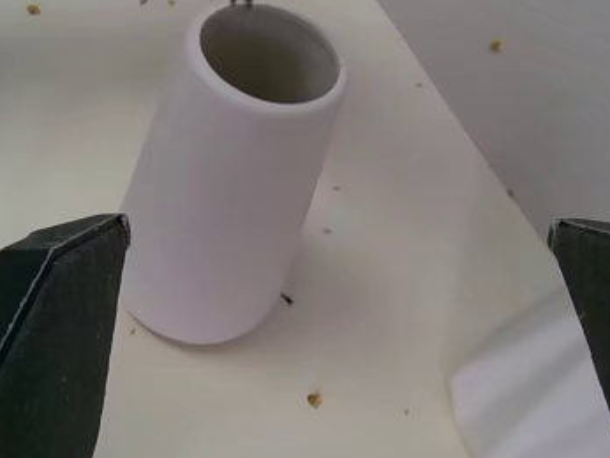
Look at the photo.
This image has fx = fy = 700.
From the point at column 529, row 206, how far is the point at column 4, row 298, in mm? roughly 403 mm
Looking at this photo, what's the depth of the point at column 503, row 444, in mm? roughly 297 mm
Camera distance of the point at column 4, row 298, in mm? roughly 70 mm
Okay, the point at column 221, row 323 versus the point at column 529, row 206: which one's closer to the camera? the point at column 221, row 323
